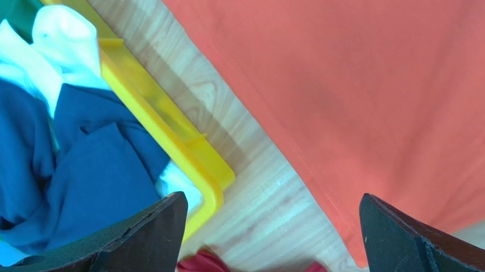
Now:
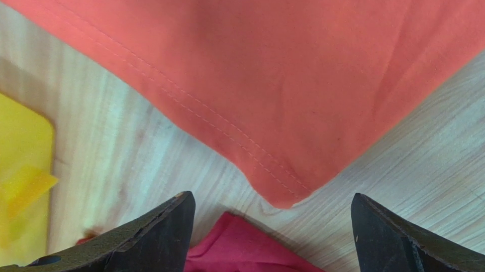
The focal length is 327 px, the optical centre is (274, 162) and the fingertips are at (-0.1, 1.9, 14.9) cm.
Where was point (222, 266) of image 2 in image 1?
out of view
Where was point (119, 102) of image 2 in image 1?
[285, 179]
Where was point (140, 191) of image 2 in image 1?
[263, 232]
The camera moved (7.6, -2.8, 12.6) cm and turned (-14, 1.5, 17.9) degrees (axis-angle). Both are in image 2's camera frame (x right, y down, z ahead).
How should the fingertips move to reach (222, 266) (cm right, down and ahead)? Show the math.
Same point in image 1: out of view, so can't triangulate
Estimated depth ≈ 21.2 cm
Right of the camera = (x − centre x) × depth ÷ focal length = (222 − 274) × 21.2 ÷ 327 = -3.4 cm
Down from the camera = (y − centre y) × depth ÷ focal length = (266 − 162) × 21.2 ÷ 327 = 6.7 cm
Offset = (right, down, depth) − fingertips = (-3.4, 6.7, 21.2) − (-0.1, 1.9, 14.9) = (-3.3, 4.8, 6.3) cm
Between the fingers? no
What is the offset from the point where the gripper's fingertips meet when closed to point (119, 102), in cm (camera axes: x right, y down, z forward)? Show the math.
Same point in image 1: (285, 179)
Lens distortion: small
Corrected for the turn = (285, 179) rotated by (14, -1.5, -17.9) degrees = (269, 97)
Shift in x = 269 − 119 = 150 px
Pixels from centre = 269 − 274 = -5 px
Depth = (focal length × move right − pixels from centre × move ahead) ÷ shift = (327 × 7.6 − (-5) × 12.6) ÷ 150 = (2485.2 − (-63)) ÷ 150 = 2548.2 ÷ 150 = 17.0 cm
Right of the camera = (x − centre x) × depth ÷ focal length = (119 − 274) × 17.0 ÷ 327 = -8.1 cm
Down from the camera = (y − centre y) × depth ÷ focal length = (102 − 162) × 17.0 ÷ 327 = -3.1 cm
Offset = (right, down, depth) − fingertips = (-8.1, -3.1, 17.0) − (-0.1, 1.9, 14.9) = (-8.0, -5.0, 2.1) cm
Between the fingers? no
